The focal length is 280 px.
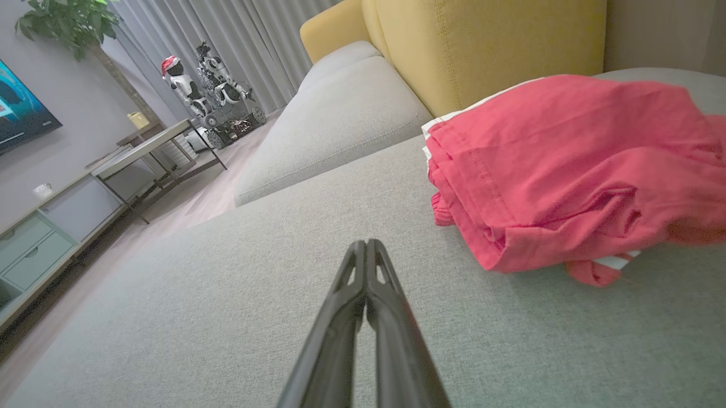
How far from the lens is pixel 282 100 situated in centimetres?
362.6

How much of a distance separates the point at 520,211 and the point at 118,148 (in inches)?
132.89

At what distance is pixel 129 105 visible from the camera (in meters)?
2.959

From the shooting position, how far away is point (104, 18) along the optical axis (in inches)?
96.64

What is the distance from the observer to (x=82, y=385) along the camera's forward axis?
31.4 centimetres

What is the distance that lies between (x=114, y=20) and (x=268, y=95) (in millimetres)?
1600

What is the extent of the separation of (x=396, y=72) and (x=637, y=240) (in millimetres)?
1071

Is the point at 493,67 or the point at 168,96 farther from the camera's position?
the point at 168,96

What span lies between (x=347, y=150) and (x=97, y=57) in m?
3.657

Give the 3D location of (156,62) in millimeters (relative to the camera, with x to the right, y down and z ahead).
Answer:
(-2516, -2003, 3278)

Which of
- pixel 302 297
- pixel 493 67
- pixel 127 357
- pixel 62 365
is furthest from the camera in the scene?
pixel 493 67

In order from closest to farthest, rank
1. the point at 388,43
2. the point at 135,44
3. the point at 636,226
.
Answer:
the point at 636,226
the point at 388,43
the point at 135,44

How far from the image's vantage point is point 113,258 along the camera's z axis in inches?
72.12

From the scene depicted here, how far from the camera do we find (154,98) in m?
3.355

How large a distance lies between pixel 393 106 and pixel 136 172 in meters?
2.739

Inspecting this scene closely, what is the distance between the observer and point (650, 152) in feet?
0.478

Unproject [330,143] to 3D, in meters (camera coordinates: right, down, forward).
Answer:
(-0.078, -0.201, 0.670)

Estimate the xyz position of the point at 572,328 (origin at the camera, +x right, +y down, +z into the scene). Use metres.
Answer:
(0.127, 0.062, 0.165)

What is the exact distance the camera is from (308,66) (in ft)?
11.198

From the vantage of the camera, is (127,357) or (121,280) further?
(121,280)

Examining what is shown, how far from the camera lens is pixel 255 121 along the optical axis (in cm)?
321.1

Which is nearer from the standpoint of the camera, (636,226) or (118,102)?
(636,226)

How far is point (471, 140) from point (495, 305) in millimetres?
120
